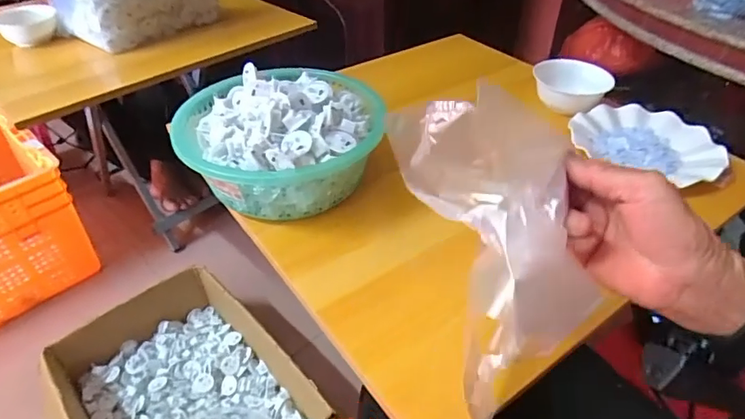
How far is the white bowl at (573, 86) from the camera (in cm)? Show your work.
Endpoints: (535, 83), (615, 83)
Physical span: about 12.2 cm
Span in the image = 615 - 535 = 80 px
Focal length: about 490 px
Depth = focal length * physical span / span in the image = 490 * 12.2 / 80 = 74.7 cm
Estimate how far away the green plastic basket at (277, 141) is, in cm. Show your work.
Endpoints: (169, 133), (384, 133)
Physical span: about 25.7 cm
Span in the image = 384 - 169 = 215 px
Depth = focal length * physical span / span in the image = 490 * 25.7 / 215 = 58.6 cm
